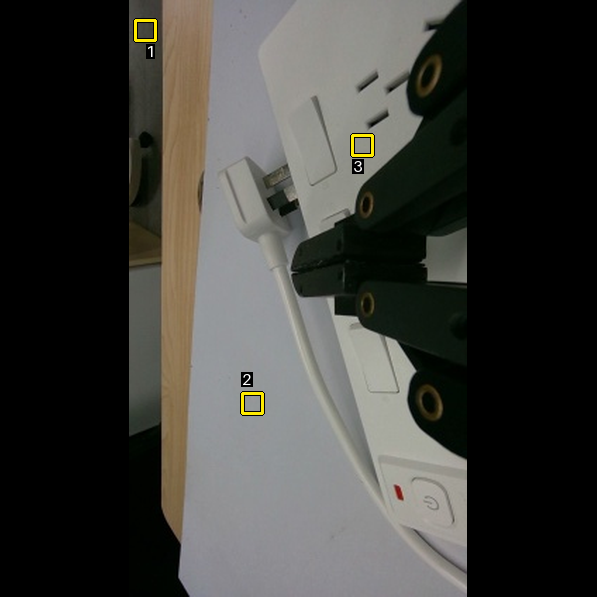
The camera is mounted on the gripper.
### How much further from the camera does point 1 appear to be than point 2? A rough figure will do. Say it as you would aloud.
One hundred five centimetres

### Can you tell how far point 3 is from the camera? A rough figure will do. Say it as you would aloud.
Eleven centimetres

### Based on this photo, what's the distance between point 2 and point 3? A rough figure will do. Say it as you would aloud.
Nineteen centimetres

